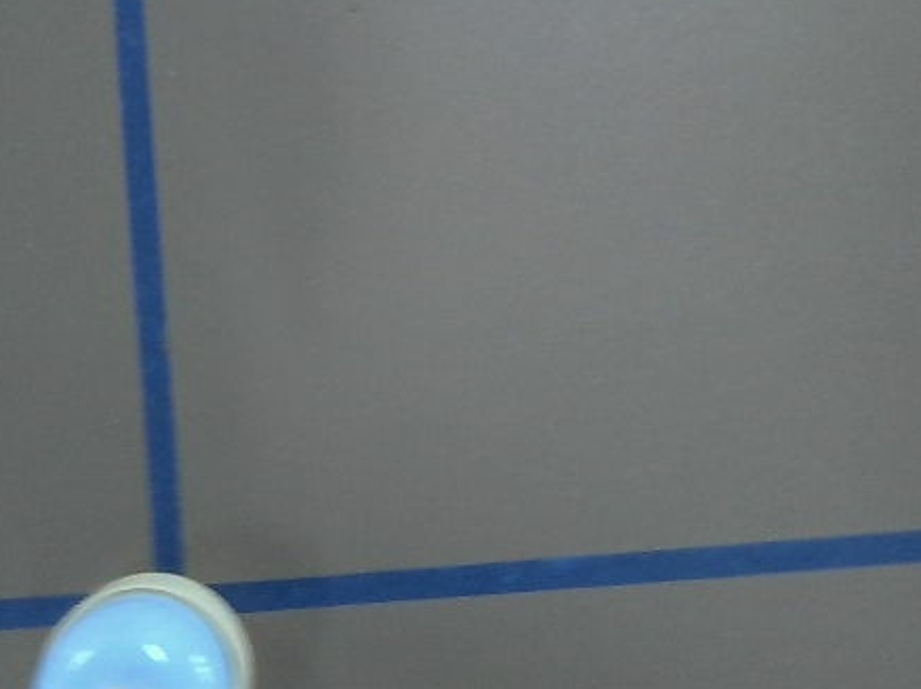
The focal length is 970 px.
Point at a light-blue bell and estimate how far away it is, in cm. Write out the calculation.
Pixel: (144, 675)
Edges: (36, 676), (251, 676)
Size in the image = 251 − 36 = 215 px
Physical size ≈ 6.3 cm
Depth = focal length × physical size ÷ size in the image = 970 × 6.3 ÷ 215 = 28.4 cm
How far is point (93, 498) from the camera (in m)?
0.316
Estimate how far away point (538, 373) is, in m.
0.308
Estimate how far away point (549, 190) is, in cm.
31.1
